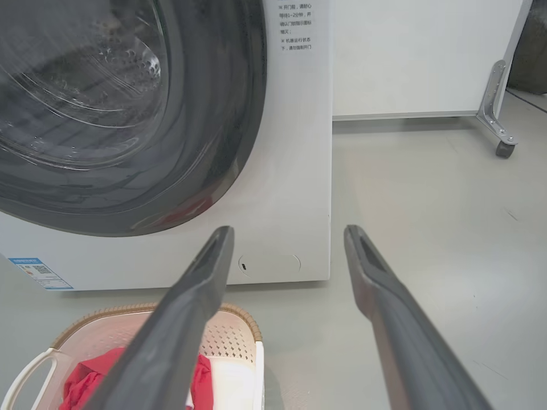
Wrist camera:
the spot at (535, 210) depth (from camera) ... 61.6 cm
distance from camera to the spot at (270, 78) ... 30.7 cm
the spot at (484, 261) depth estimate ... 53.2 cm
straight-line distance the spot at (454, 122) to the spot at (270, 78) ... 97.9 cm
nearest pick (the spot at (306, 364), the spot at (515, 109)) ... the spot at (306, 364)
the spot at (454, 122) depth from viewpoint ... 100.1 cm
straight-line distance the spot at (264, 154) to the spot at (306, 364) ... 34.0 cm
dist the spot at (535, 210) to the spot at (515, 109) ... 64.9 cm
